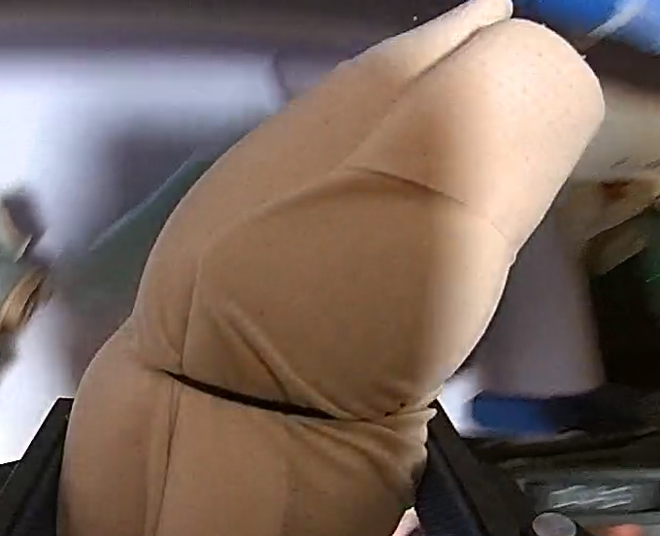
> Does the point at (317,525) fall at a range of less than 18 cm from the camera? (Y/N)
Y
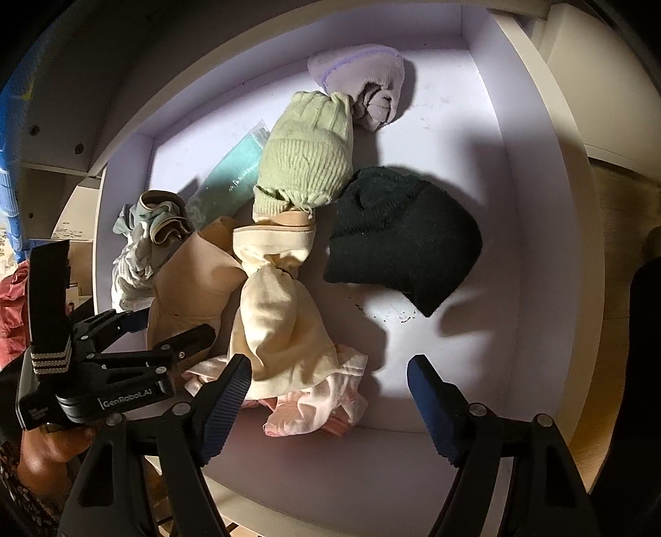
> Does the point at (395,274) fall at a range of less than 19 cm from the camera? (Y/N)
Y
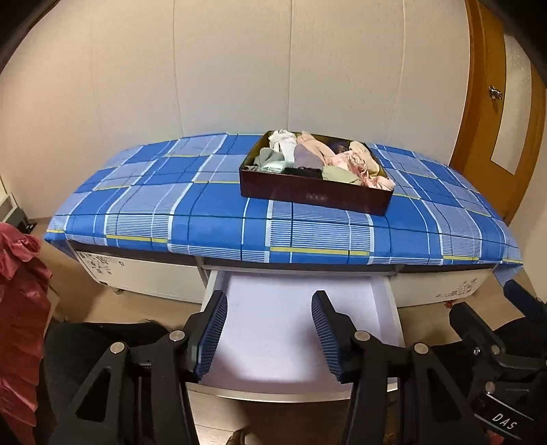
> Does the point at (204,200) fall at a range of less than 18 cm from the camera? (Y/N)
N
